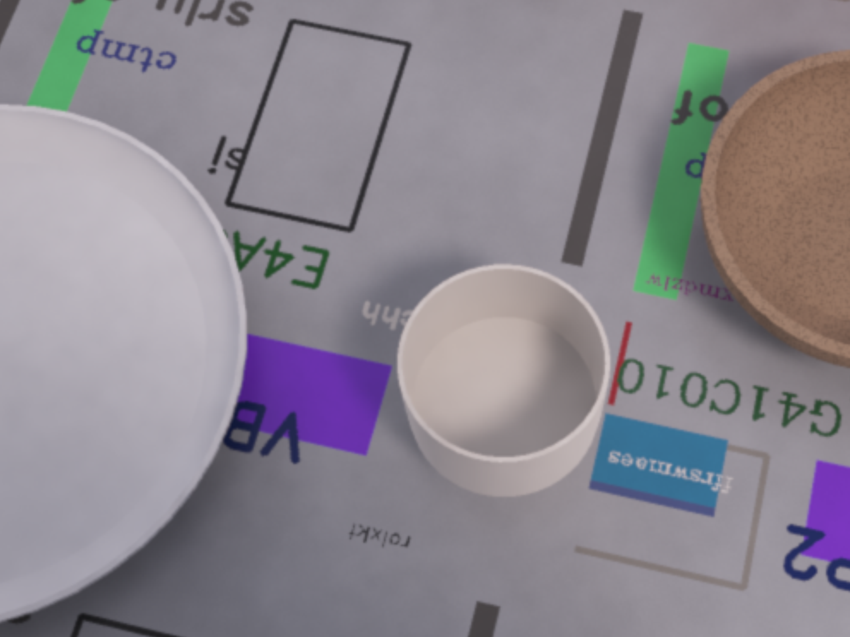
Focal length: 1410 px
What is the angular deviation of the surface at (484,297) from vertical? About 1 degree
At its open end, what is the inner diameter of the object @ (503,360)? About 0.068 meters
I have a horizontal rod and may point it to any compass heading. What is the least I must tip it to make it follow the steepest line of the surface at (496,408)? About 0 degrees
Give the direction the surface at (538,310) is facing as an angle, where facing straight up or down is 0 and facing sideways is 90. About 88 degrees
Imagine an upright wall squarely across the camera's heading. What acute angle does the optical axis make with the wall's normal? About 66 degrees
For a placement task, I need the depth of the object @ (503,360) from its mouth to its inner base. About 0.040 meters
